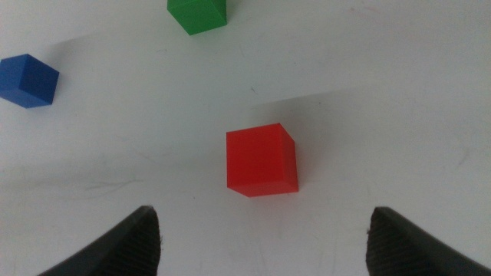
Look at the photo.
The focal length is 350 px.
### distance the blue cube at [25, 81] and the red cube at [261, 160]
Around 34.9 cm, point to point.

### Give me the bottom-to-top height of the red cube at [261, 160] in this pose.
I'd say 6.2 cm.

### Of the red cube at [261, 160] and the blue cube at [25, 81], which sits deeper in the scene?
The blue cube is further.

